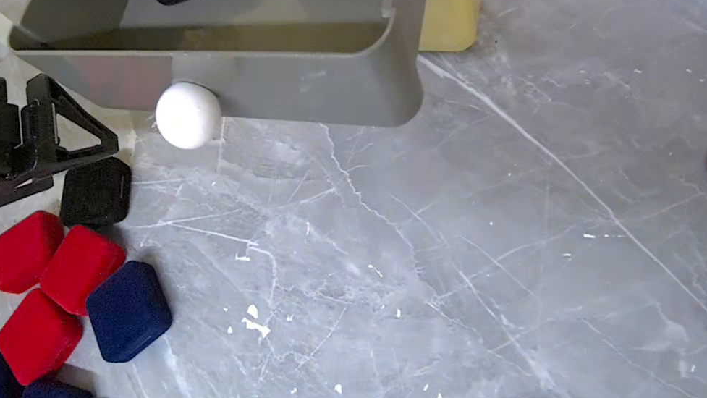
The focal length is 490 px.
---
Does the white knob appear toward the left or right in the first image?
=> Left.
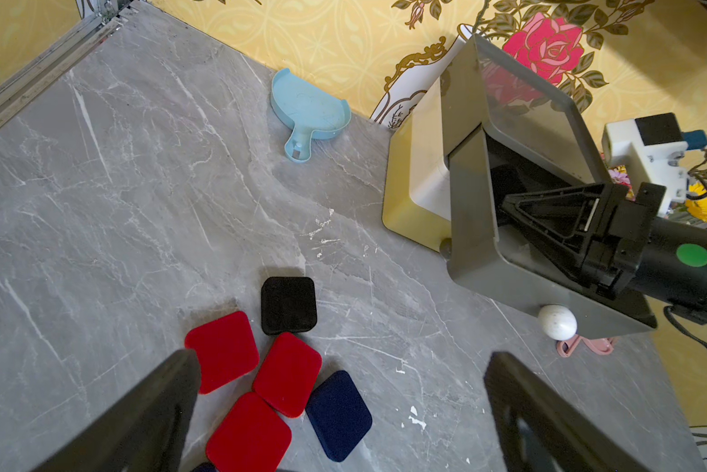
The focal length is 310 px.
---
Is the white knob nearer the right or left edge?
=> Right.
